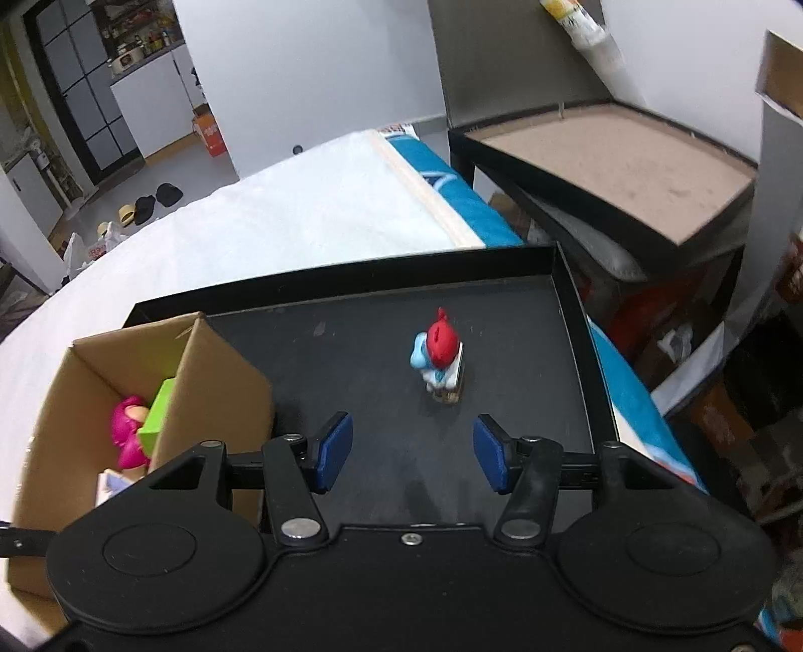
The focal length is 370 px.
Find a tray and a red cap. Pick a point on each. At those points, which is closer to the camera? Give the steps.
Tray: pixel (526, 311), depth ≈ 27.3 cm
Red cap: pixel (438, 361), depth ≈ 20.5 cm
Compare the depths: 20.5 < 27.3
Answer: red cap
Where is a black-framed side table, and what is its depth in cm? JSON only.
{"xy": [613, 165], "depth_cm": 42.7}
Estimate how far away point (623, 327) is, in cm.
48.3
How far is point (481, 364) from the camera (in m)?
0.25
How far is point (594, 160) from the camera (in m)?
0.44
